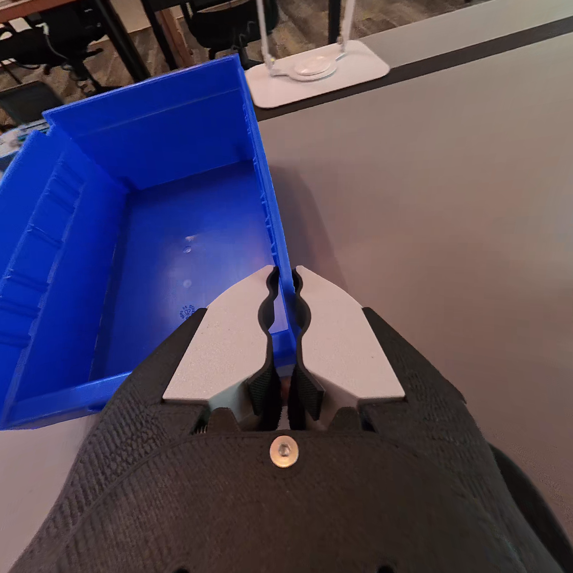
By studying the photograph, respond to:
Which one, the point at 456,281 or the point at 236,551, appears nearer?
the point at 236,551

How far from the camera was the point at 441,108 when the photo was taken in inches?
12.93

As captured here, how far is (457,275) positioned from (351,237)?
3.93 inches

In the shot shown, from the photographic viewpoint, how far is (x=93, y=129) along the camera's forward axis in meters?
0.260

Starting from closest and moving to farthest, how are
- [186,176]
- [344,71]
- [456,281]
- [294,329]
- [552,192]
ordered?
[294,329] → [456,281] → [552,192] → [186,176] → [344,71]

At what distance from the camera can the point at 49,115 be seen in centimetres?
24.3

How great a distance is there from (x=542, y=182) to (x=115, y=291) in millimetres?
454

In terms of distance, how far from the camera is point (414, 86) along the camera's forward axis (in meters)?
0.361

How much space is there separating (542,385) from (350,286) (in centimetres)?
14.7

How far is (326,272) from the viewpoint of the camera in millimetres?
233

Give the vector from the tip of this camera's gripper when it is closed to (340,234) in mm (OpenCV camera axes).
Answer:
(57, -45, 107)

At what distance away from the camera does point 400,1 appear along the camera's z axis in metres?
2.332

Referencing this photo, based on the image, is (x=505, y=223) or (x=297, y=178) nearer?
(x=505, y=223)

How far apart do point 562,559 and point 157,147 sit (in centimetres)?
45.2

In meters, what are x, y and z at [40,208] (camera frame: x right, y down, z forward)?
(-0.215, -0.068, 0.210)

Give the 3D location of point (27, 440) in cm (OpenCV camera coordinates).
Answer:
(-21.1, 12.6, 19.6)

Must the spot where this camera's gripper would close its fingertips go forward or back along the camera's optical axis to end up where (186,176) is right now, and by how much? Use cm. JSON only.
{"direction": "forward", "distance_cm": 17.9}

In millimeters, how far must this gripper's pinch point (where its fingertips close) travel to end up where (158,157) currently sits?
265

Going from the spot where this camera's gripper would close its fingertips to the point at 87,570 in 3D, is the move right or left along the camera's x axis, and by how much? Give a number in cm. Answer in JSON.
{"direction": "left", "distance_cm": 2.9}

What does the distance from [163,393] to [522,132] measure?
0.436 metres

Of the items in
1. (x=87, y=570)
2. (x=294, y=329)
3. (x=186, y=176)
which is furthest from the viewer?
(x=186, y=176)

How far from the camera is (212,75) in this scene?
24.4cm

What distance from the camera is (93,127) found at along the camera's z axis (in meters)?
0.258

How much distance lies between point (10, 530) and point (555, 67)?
2.500 feet

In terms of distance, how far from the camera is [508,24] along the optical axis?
0.411m

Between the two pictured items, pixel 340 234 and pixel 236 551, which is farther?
pixel 340 234

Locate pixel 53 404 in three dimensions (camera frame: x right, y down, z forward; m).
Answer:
(-0.142, 0.072, 0.147)
